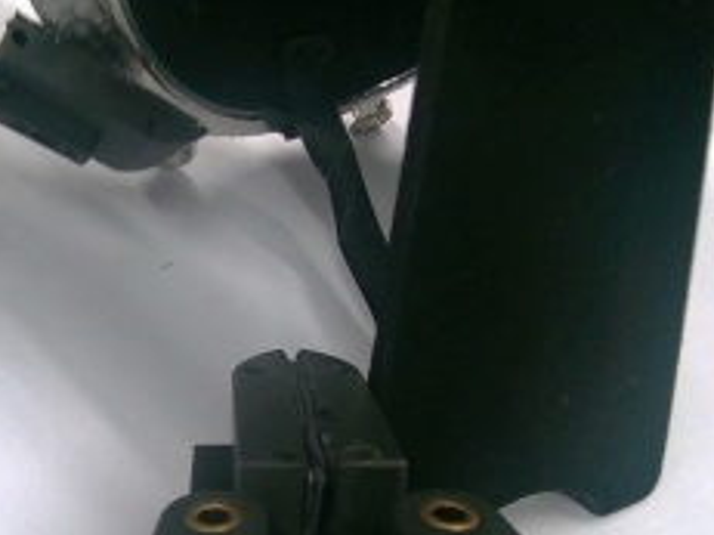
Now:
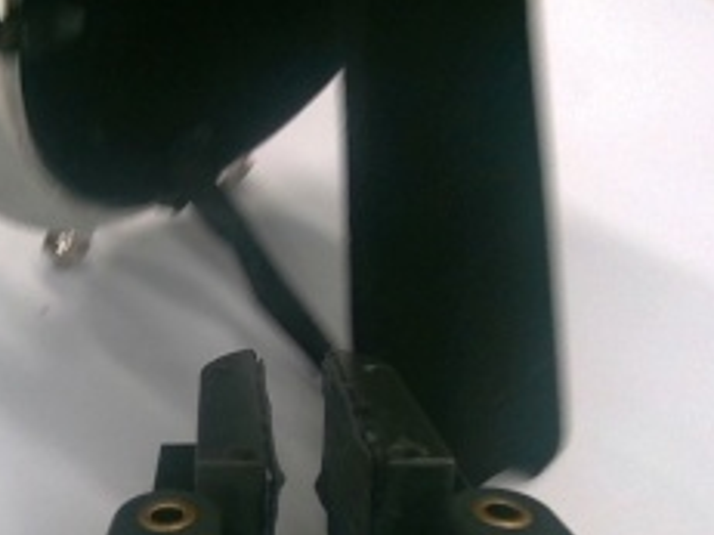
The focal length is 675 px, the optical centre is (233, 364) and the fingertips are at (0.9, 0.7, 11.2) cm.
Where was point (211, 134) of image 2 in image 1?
[333, 55]
